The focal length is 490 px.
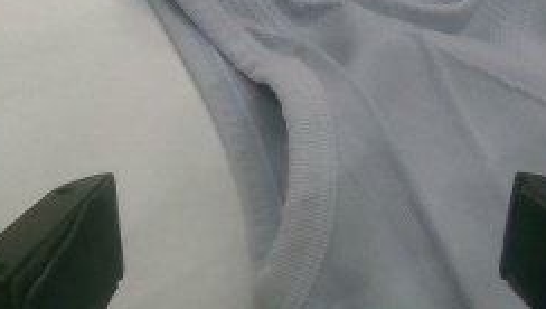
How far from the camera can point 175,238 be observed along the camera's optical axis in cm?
15.8

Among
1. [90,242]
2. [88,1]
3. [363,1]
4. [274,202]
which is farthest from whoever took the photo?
[363,1]

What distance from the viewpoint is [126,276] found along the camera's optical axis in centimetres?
14.8

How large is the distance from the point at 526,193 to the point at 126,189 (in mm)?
121

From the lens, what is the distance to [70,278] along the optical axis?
3.00 inches

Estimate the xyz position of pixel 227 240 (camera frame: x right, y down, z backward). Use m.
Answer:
(-0.015, 0.029, -0.162)

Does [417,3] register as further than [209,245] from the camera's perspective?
Yes

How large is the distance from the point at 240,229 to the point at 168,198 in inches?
1.04

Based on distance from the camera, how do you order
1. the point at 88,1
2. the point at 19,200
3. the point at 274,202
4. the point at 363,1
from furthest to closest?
the point at 363,1 → the point at 88,1 → the point at 274,202 → the point at 19,200

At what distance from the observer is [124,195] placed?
6.31 inches

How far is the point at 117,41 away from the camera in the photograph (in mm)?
188

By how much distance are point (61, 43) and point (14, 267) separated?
0.14m

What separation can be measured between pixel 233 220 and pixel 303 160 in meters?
0.04

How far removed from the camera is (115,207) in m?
0.10

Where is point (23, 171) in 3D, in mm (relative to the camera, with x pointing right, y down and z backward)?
(-81, 6, -155)

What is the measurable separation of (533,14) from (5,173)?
9.69 inches

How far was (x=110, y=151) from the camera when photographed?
16.6 centimetres

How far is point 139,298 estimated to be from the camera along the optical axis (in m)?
0.15

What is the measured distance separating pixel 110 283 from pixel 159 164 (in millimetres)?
80

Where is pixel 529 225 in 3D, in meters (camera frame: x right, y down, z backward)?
(0.043, 0.012, -0.082)

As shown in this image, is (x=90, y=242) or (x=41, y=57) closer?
(x=90, y=242)

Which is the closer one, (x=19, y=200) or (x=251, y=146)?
(x=19, y=200)

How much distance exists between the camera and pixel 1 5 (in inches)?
7.18
